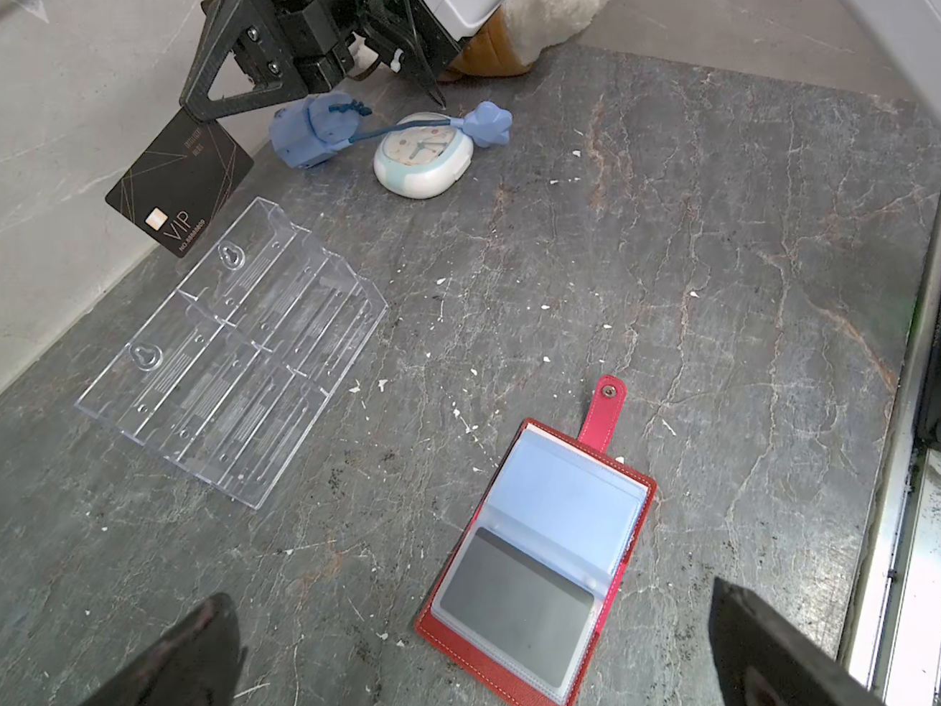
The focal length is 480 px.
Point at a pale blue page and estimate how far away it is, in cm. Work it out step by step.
Location: (566, 493)
Edge pixels: (504, 464), (630, 532)
Span in the image = √((630 − 504)² + (532 − 464)²) = 143 px
Actual span ≈ 9.5 cm
Depth = focal length × actual span / span in the image = 480 × 9.5 / 143 = 31.9 cm
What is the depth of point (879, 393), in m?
0.35
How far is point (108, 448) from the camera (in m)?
0.43
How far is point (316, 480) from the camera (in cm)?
38.3
